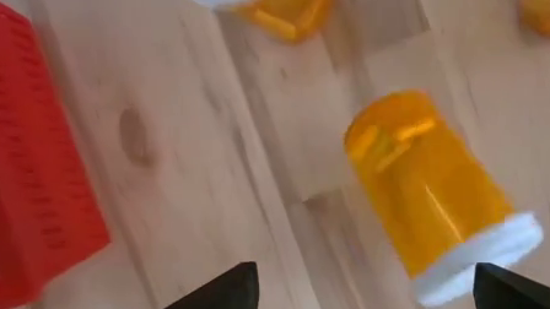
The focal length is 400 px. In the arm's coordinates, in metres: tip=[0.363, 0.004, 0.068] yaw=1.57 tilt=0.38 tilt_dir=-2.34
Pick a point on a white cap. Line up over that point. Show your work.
White cap: pixel (501, 245)
Where the gripper would land: (401, 236)
Gap right in the picture ≈ 0.035 m
Gap up in the picture ≈ 0.007 m (measured parallel to the ground, though from here the point appears below the landing spot)
Picture right, in the arm's axes = (cos(yaw), sin(yaw)) = (cos(1.57), sin(1.57)) = (0.001, 1.000)
Picture up, in the arm's axes = (-sin(yaw), cos(yaw)) = (-1.000, 0.001)
Move = gap right × picture right + gap up × picture up = 0.035 × (0.001, 1.000) + 0.007 × (-1.000, 0.001) = (-0.007, 0.035) m
Goal = tip + move = (0.363, 0.004) + (-0.007, 0.035) = (0.356, 0.039) m
Distance to move = √((-0.007)² + 0.035²) = 0.036 m
Lined up to begin with (within 0.02 m)? 0.036 ≥ 0.02, so no
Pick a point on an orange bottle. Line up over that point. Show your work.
Orange bottle: pixel (454, 226)
Where the gripper would land: (401, 236)
Gap right in the picture ≈ 0.022 m
Gap up in the picture ≈ 0.012 m
Picture right, in the arm's axes = (cos(yaw), sin(yaw)) = (cos(1.57), sin(1.57)) = (0.001, 1.000)
Picture up, in the arm's axes = (-sin(yaw), cos(yaw)) = (-1.000, 0.001)
Move = gap right × picture right + gap up × picture up = 0.022 × (0.001, 1.000) + 0.012 × (-1.000, 0.001) = (-0.012, 0.022) m
Goal = tip + move = (0.363, 0.004) + (-0.012, 0.022) = (0.351, 0.026) m
Distance to move = √((-0.012)² + 0.022²) = 0.025 m
Lined up to begin with (within 0.02 m)? 0.025 ≥ 0.02, so no
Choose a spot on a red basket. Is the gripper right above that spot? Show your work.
Red basket: pixel (21, 227)
Where the gripper would land: (401, 236)
Gap right in the picture ≈ -0.146 m
Gap up in the picture ≈ 0.006 m
Picture right, in the arm's axes = (cos(yaw), sin(yaw)) = (cos(1.57), sin(1.57)) = (0.001, 1.000)
Picture up, in the arm's axes = (-sin(yaw), cos(yaw)) = (-1.000, 0.001)
Move = gap right × picture right + gap up × picture up = -0.146 × (0.001, 1.000) + 0.006 × (-1.000, 0.001) = (-0.006, -0.146) m
Goal = tip + move = (0.363, 0.004) + (-0.006, -0.146) = (0.357, -0.142) m
Distance to move = √((-0.006)² + (-0.146)²) = 0.146 m
Lined up (within 0.02 m)? 0.146 ≥ 0.02, so no
